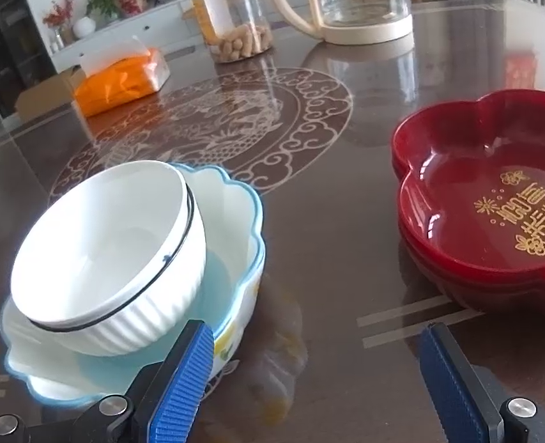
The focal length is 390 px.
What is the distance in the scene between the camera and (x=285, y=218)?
27.8 centimetres

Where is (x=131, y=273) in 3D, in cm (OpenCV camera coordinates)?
(-7.8, 2.8, 20.8)

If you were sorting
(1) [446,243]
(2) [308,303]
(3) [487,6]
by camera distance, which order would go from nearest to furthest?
(1) [446,243] < (2) [308,303] < (3) [487,6]

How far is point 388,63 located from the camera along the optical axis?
0.44 meters

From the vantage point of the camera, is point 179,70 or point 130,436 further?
point 179,70

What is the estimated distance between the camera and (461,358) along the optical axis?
0.287ft

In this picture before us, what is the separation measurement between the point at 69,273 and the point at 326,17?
497 millimetres

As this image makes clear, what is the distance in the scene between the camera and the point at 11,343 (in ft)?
0.60

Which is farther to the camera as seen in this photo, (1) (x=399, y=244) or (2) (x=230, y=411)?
(1) (x=399, y=244)

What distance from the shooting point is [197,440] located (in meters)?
0.17

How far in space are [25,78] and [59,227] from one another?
3517 millimetres

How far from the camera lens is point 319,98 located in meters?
0.41

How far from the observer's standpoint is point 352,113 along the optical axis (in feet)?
1.20

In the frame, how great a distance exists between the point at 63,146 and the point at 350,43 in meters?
0.45

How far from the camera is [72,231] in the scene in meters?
0.23

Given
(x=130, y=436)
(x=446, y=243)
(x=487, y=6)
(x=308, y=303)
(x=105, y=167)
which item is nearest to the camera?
(x=130, y=436)

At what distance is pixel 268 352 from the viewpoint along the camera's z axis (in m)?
0.20

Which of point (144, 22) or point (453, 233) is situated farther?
point (144, 22)

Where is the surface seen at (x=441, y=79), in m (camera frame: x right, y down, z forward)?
(0.183, -0.157, 0.385)

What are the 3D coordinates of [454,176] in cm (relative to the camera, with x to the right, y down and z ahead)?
(11.6, -2.9, 23.2)

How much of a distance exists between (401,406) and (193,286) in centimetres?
11.2

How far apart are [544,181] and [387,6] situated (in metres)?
0.40

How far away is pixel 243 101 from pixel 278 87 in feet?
0.16
